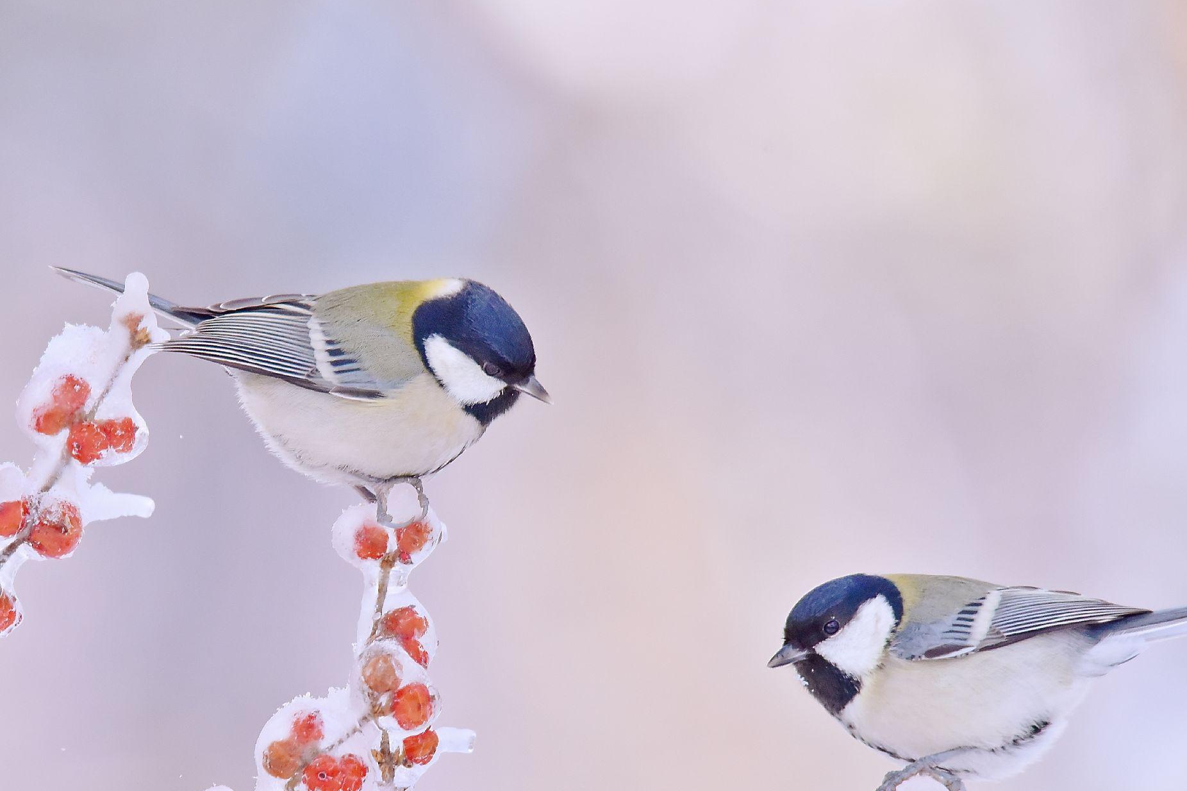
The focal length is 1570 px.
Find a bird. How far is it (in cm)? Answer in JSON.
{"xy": [365, 373], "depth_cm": 43.9}
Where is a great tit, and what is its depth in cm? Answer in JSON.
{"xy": [974, 662], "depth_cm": 42.5}
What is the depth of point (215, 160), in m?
0.55
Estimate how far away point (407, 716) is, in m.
0.30
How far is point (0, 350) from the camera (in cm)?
52.4
